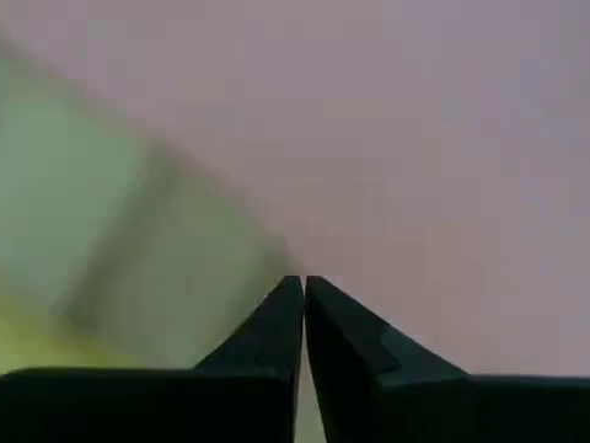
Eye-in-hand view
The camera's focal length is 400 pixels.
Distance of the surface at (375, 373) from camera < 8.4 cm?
yes
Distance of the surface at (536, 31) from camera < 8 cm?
no
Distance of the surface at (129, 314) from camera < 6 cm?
no
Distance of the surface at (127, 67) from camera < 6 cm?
no
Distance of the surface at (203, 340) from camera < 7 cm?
no
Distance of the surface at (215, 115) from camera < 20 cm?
yes
